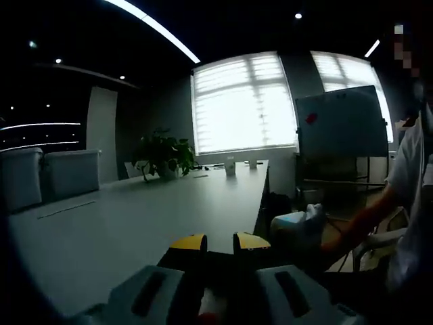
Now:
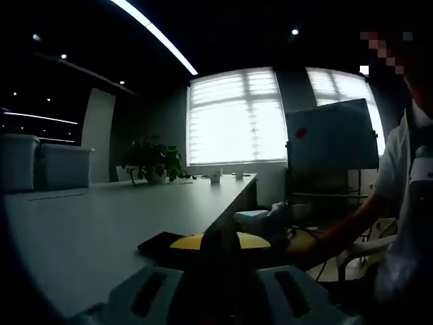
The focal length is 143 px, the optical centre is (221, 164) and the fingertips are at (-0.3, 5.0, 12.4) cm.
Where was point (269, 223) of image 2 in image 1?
[310, 227]
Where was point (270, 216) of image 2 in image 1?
[311, 220]
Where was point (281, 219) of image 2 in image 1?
[320, 222]
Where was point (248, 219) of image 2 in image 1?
[292, 225]
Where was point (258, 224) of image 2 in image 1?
[301, 228]
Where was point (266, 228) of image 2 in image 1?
[307, 231]
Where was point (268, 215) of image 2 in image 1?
[307, 219]
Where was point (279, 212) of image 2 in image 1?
[317, 215]
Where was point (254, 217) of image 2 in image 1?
[297, 223]
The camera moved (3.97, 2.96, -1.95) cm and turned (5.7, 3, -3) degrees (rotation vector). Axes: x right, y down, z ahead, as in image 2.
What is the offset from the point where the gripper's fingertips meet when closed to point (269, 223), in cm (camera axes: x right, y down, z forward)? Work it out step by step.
In image 1: (310, 227)
Lens distortion: too large to triangulate
Depth by eye ≈ 16.3 cm
Right of the camera ≈ 6.1 cm
Down from the camera ≈ 7.5 cm
Offset = (right, down, depth) - fingertips = (6.1, 7.5, 16.3) - (-0.3, 5.0, 12.4) = (6.4, 2.5, 3.9) cm
Between the fingers? no
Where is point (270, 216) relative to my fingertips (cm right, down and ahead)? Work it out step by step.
In image 1: (311, 220)
Lens distortion: too large to triangulate
Depth by eye ≈ 16.6 cm
Right of the camera ≈ 6.3 cm
Down from the camera ≈ 6.6 cm
Offset = (right, down, depth) - fingertips = (6.3, 6.6, 16.6) - (-0.3, 5.0, 12.4) = (6.6, 1.6, 4.2) cm
Between the fingers? no
